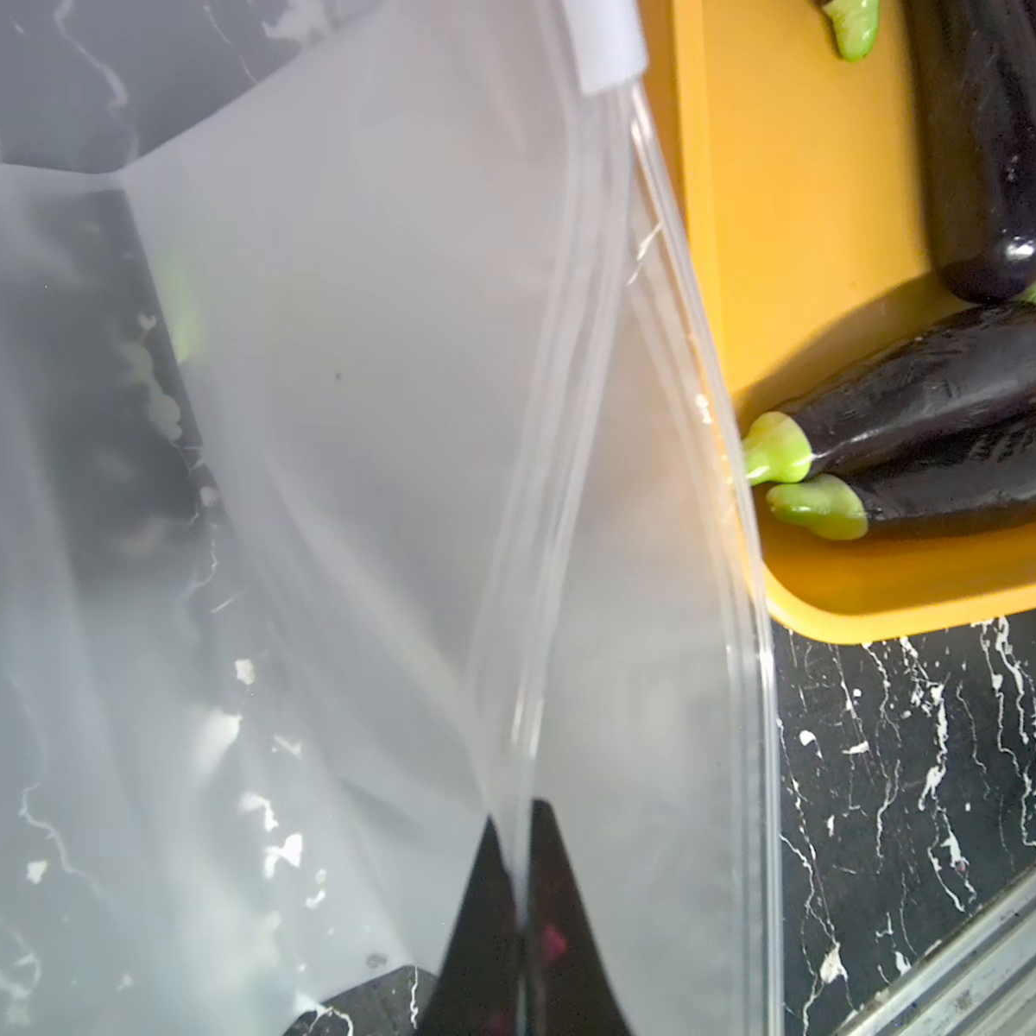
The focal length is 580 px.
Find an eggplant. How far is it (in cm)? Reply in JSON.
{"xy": [987, 364], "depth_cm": 21.4}
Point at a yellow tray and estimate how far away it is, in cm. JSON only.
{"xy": [786, 127], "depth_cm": 22.2}
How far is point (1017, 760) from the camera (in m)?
0.296
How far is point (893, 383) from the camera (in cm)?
21.1
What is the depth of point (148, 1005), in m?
0.176
